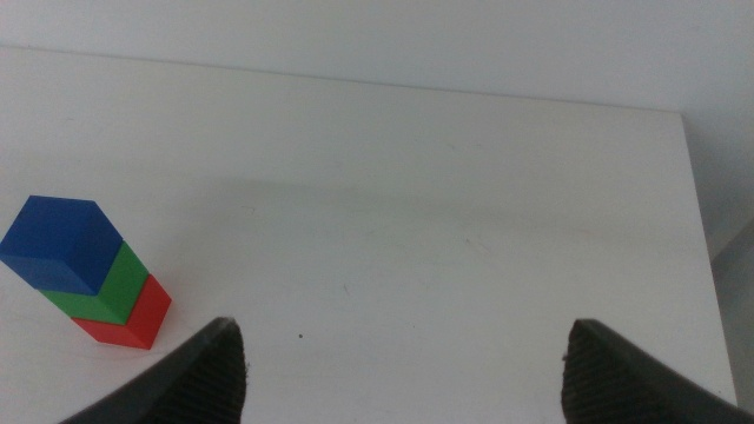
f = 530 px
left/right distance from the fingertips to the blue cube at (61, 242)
Centering the tool tip on the blue cube at (61, 242) calls for a sideways translation of 21.9 centimeters to the left.
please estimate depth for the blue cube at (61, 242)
Along the camera's viewing axis, the blue cube at (61, 242) is 35.9 centimeters out.
